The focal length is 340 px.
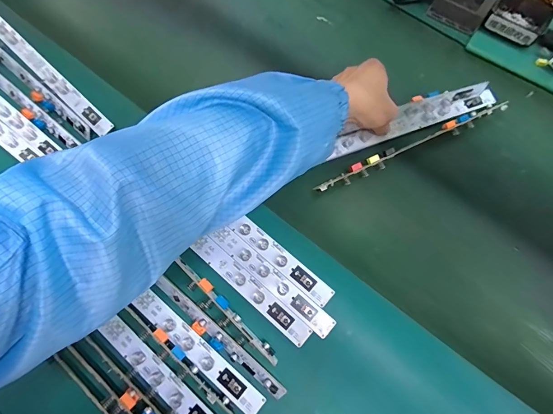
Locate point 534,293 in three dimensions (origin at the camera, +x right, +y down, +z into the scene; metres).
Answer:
(0.294, 0.099, 0.403)

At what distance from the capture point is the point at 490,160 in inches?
18.00

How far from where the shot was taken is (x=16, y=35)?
44.2 centimetres

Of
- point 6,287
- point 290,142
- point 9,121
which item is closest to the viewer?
point 6,287

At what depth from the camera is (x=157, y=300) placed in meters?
0.328

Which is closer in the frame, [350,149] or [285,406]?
[285,406]

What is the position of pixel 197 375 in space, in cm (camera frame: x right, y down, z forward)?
(-7.1, 15.0, 29.8)

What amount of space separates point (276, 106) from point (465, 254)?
0.341 m

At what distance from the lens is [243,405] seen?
29.8 cm

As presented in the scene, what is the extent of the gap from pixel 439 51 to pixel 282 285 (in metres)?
0.426

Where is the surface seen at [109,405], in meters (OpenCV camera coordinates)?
(-0.143, 0.170, 0.283)

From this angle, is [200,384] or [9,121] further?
[9,121]

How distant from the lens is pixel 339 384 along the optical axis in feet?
1.062

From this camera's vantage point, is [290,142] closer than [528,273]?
Yes

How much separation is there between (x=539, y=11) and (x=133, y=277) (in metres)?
0.675

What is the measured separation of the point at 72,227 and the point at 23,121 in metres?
0.299

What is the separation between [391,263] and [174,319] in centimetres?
32.2

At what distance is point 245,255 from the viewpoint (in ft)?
1.157

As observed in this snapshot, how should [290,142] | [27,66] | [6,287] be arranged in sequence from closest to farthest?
[6,287], [290,142], [27,66]

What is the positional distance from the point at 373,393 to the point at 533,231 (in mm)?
289

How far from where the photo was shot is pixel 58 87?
41.8cm

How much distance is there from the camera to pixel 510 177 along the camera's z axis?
1.470 feet

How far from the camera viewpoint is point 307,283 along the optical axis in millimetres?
345
